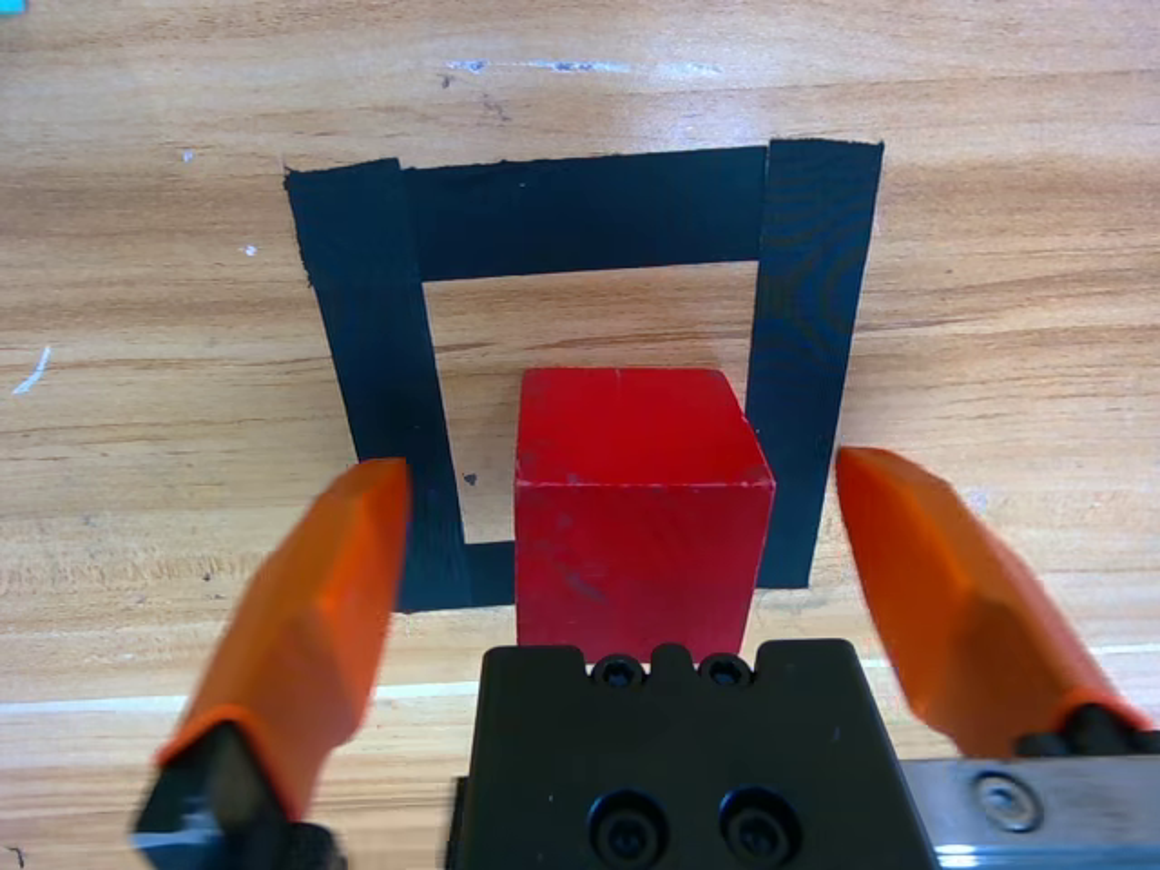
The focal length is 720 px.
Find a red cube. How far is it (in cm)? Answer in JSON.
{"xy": [642, 472], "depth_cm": 10.8}
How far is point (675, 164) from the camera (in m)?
0.12
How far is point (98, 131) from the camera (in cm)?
11.7
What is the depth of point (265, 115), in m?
0.12
